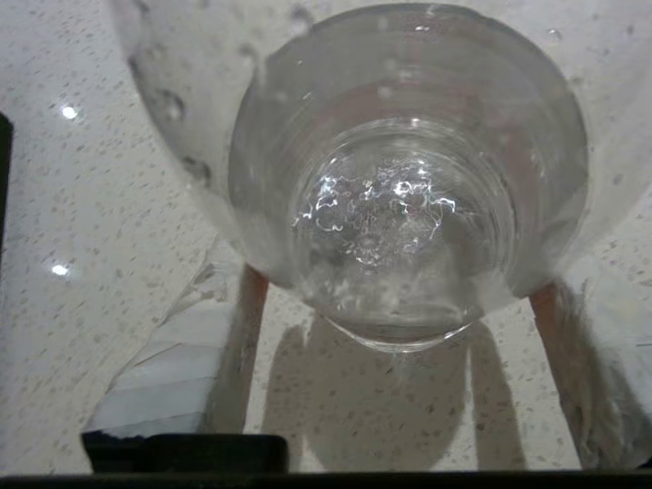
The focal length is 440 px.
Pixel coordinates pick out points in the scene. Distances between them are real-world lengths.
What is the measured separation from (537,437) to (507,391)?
0.70 inches

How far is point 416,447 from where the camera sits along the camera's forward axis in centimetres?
15.0

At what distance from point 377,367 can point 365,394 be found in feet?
0.04

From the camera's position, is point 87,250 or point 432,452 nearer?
point 432,452

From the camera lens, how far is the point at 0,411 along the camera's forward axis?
184mm

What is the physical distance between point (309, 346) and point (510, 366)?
0.07 meters

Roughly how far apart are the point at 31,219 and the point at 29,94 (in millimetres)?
63

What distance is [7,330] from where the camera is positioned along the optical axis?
7.60 inches

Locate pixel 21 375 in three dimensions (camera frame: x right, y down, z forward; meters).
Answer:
(-0.125, 0.054, 0.186)

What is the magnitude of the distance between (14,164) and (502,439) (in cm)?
24.2

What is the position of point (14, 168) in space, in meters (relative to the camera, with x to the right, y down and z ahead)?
(-0.145, -0.035, 0.212)

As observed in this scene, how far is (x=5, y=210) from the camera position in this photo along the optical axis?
212 millimetres

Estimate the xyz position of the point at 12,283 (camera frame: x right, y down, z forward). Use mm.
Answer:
(-135, 17, 196)

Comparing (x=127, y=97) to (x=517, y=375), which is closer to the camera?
(x=517, y=375)

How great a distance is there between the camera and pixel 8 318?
0.636 ft

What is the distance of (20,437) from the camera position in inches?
7.00

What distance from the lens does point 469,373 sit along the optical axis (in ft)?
0.50

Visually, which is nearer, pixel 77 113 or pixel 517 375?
pixel 517 375

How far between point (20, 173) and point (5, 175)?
1.3 centimetres

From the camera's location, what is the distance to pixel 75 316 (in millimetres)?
185

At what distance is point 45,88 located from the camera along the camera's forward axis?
0.21 m
